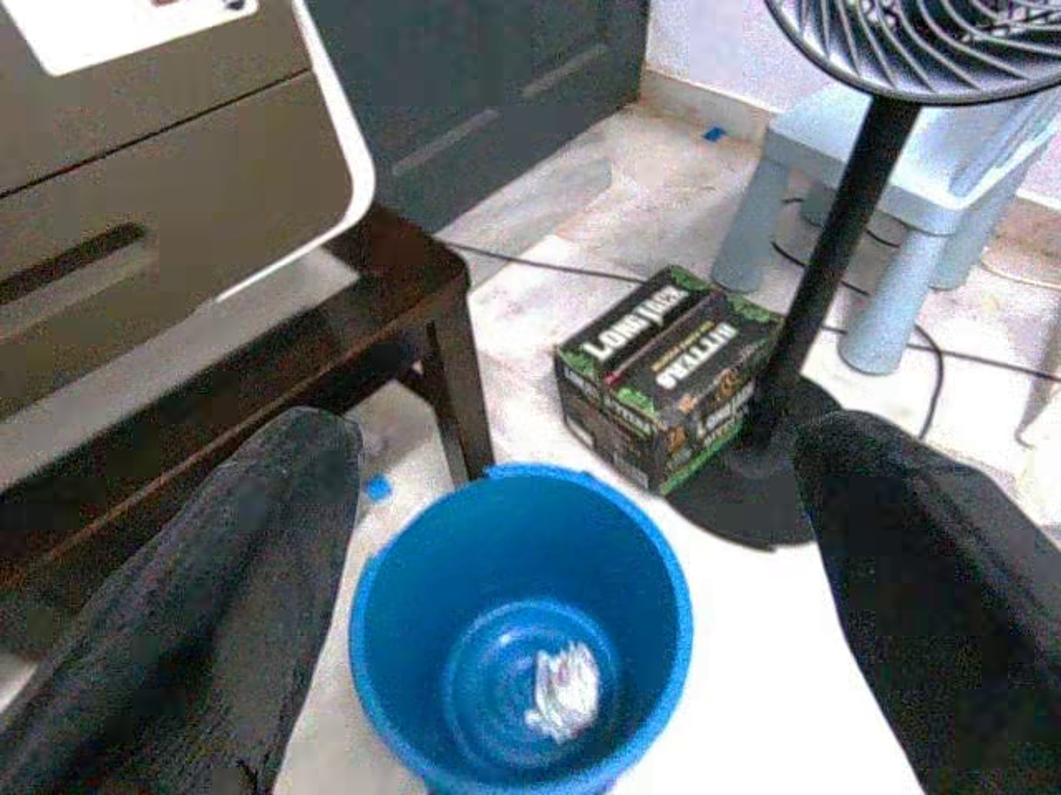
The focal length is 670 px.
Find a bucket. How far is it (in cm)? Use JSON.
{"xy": [451, 678], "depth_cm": 71.1}
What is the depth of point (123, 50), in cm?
28.6
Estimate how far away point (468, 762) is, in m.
0.639
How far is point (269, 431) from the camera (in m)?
0.084
